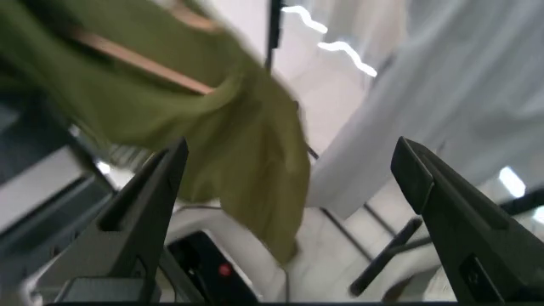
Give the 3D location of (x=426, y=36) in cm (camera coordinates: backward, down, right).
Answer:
(-34.6, -14.7, 19.7)

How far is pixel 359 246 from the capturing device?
40.59 inches

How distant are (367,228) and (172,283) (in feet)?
2.999

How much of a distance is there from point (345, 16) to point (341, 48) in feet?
0.572

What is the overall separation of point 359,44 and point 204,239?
123.9cm

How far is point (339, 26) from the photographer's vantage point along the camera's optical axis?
1442 millimetres

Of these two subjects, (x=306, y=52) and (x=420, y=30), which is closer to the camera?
(x=420, y=30)

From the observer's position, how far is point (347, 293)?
0.956 metres

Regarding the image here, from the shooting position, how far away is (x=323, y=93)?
138.2 centimetres

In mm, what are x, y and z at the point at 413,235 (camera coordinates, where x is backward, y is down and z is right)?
(-1054, 320, 551)

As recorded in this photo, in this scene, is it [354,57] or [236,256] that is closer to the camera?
[236,256]

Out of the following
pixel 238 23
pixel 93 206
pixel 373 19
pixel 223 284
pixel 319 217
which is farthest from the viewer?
pixel 238 23

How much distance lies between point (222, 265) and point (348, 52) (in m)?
1.285

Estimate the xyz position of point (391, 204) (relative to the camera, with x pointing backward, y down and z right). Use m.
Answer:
(-1.118, 0.213, 0.492)

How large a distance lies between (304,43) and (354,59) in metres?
0.290

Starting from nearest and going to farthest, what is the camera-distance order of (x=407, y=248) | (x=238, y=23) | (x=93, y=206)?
(x=93, y=206) → (x=407, y=248) → (x=238, y=23)

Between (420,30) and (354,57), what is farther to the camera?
(354,57)

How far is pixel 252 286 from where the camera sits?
2.345 feet

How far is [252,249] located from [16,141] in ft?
1.886

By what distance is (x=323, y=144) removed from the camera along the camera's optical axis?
1.239 metres

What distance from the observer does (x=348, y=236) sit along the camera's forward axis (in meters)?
1.045

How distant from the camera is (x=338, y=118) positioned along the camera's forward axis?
131.1cm

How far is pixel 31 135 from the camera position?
34.8 cm
